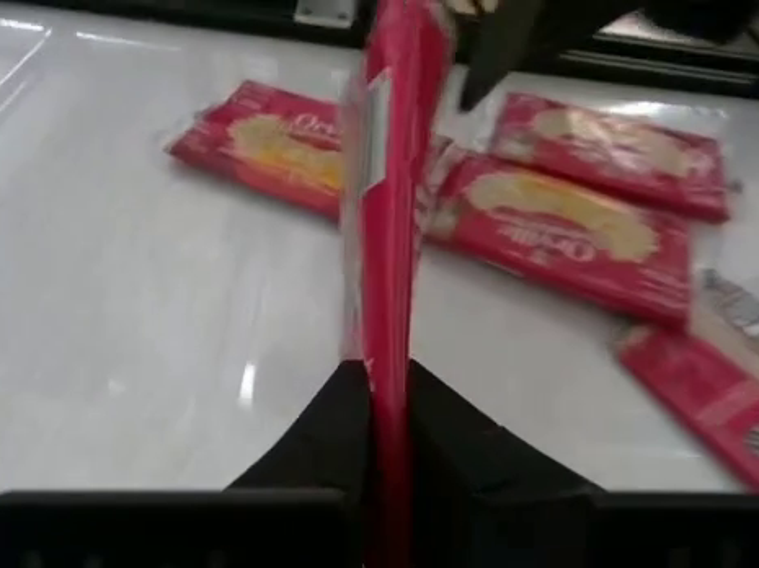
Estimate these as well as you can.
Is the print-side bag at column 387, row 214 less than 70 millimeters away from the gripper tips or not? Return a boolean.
True
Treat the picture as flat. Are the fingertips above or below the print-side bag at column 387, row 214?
Below
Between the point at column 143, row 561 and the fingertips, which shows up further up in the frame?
The fingertips
